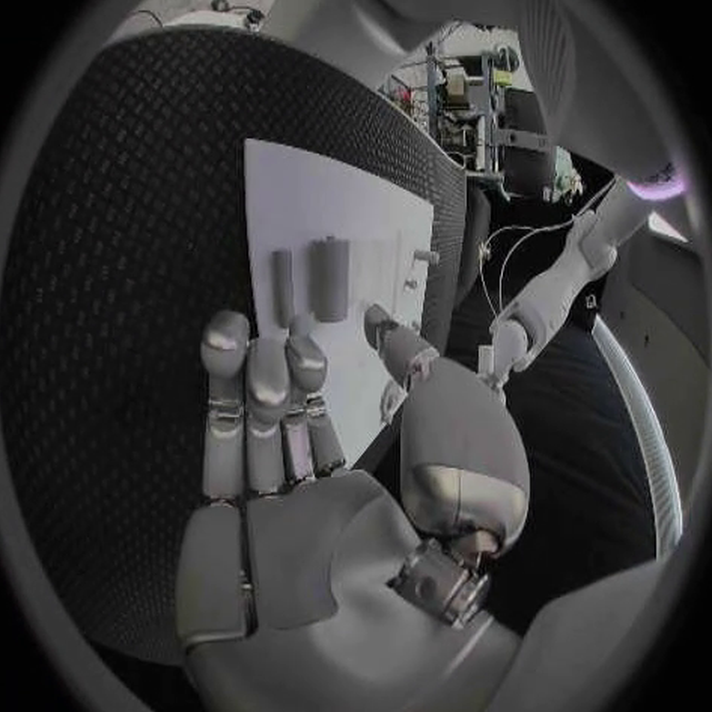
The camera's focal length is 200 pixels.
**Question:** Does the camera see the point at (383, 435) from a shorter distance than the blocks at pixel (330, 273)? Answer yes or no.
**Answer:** No.

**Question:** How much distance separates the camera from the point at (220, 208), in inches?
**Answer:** About 4.0in.

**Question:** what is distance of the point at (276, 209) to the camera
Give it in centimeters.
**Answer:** About 13.0cm.

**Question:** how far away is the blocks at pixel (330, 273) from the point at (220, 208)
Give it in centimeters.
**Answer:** About 9.4cm.

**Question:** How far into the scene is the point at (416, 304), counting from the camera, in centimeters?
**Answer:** About 40.1cm.

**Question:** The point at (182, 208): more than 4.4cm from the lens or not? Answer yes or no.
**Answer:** Yes.

